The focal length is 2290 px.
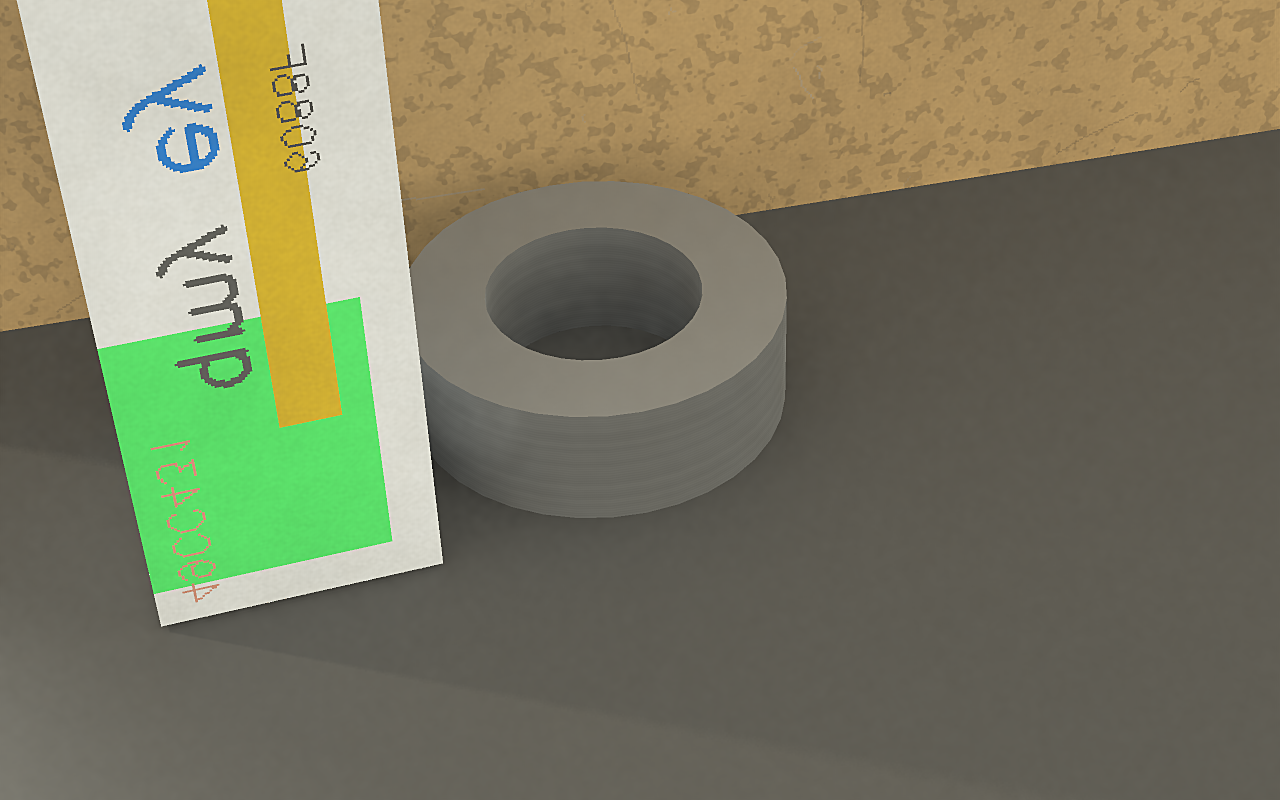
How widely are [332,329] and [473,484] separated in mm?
50

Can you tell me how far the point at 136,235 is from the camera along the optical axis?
27.2 cm

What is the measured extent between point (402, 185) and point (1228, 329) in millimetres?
131

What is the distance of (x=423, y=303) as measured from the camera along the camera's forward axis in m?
0.34

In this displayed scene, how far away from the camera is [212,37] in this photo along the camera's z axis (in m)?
0.26

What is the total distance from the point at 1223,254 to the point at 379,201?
156mm

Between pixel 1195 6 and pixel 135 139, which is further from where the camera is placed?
pixel 1195 6

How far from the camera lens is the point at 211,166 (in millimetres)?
269

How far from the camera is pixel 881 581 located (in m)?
0.32

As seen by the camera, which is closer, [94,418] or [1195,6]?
[94,418]

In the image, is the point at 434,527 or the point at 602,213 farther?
the point at 602,213

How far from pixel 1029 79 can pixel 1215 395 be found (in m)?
0.07

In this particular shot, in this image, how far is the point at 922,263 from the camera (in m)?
0.37

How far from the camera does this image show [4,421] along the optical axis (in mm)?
347

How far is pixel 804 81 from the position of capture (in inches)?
14.54

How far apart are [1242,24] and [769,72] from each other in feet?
0.27

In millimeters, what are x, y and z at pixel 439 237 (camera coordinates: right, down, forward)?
(-30, -25, 348)

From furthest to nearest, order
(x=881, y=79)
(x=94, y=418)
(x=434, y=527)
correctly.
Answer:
(x=881, y=79) → (x=94, y=418) → (x=434, y=527)

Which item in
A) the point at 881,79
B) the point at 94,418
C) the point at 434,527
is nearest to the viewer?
the point at 434,527

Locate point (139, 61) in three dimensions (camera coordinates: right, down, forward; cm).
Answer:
(-5.6, -3.8, 25.8)

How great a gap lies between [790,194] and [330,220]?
0.12 meters

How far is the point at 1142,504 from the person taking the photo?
326mm

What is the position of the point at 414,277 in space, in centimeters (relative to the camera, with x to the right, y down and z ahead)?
(-3.3, -1.8, 34.1)
